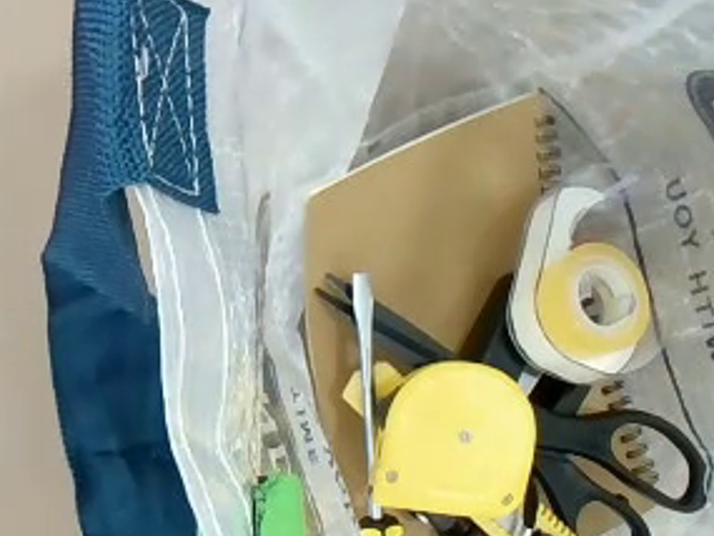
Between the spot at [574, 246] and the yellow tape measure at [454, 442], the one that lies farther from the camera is the spot at [574, 246].
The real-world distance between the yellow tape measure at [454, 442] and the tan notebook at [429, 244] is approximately 84 millimetres.
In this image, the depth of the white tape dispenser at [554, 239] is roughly 369 millimetres.
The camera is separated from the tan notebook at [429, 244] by 363 millimetres.
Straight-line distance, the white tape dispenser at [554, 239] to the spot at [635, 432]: 89 millimetres.
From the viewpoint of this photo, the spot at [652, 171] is 354 millimetres away.
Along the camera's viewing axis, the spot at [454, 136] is 362 millimetres out.
